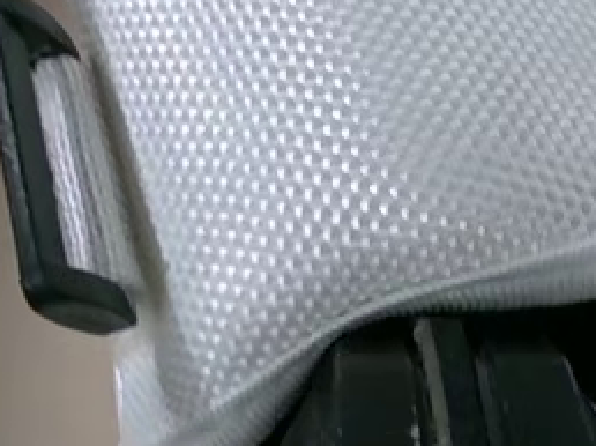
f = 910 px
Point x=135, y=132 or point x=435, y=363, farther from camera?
point x=135, y=132
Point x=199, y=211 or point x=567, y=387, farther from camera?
point x=199, y=211
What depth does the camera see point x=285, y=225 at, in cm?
about 8.4 cm
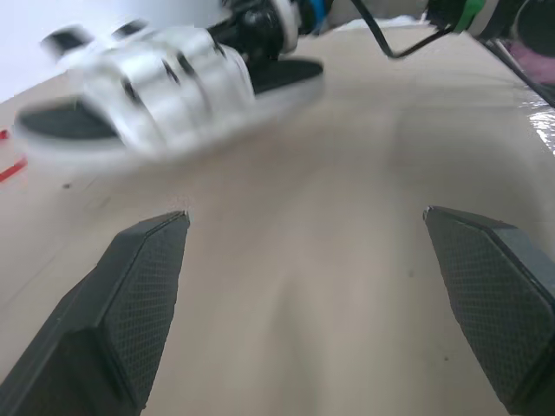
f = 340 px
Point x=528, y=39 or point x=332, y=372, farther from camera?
point x=528, y=39
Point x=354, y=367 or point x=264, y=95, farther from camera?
point x=264, y=95
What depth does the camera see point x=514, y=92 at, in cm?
about 34.0 cm
